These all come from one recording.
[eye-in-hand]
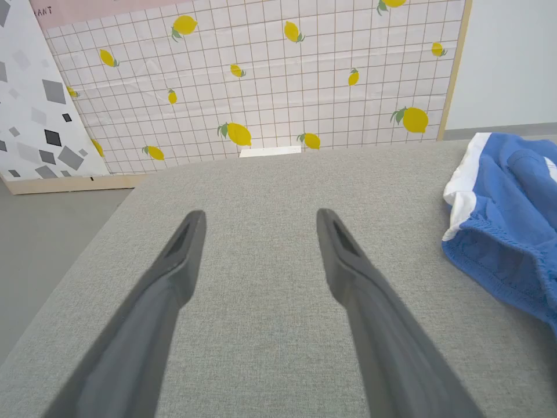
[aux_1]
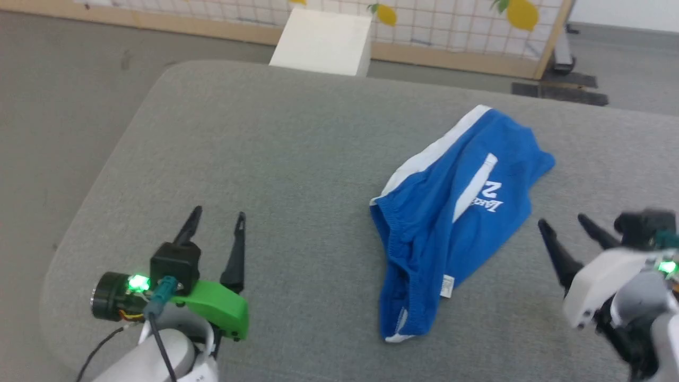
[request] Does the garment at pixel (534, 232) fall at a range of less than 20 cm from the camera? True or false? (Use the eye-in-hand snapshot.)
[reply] False.
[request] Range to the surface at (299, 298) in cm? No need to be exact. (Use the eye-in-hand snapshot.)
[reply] 26 cm.
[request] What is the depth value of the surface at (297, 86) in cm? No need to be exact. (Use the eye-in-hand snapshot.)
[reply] 89 cm.
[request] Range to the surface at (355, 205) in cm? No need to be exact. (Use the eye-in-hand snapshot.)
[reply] 35 cm.
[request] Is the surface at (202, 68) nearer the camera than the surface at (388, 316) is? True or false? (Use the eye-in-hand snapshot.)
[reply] False.
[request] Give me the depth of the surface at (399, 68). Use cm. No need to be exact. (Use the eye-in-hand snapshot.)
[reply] 85 cm.
